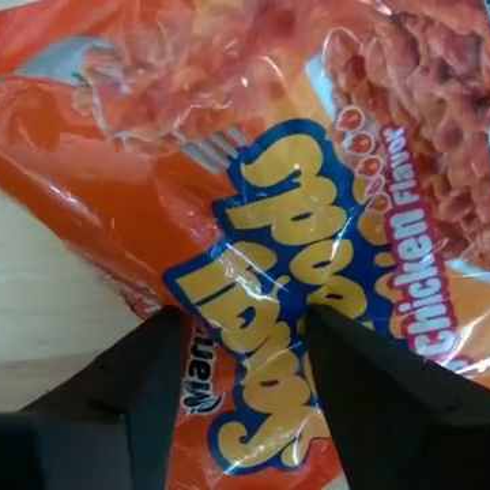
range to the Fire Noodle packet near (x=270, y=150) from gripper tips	45 mm
